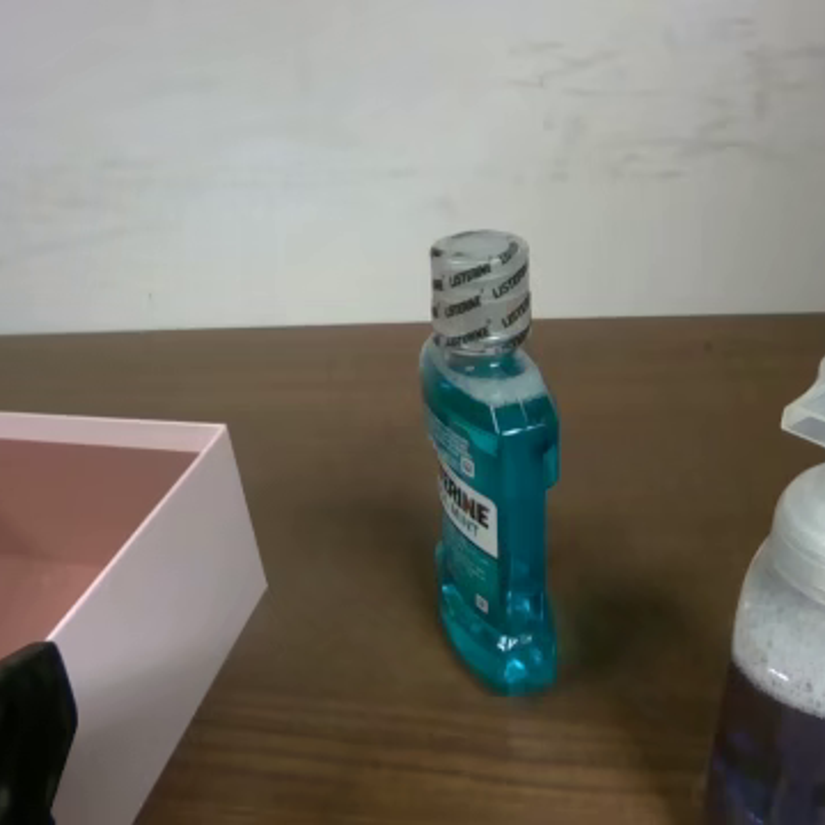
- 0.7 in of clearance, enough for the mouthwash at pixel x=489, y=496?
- No
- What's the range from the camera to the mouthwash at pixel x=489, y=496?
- 25.2 cm
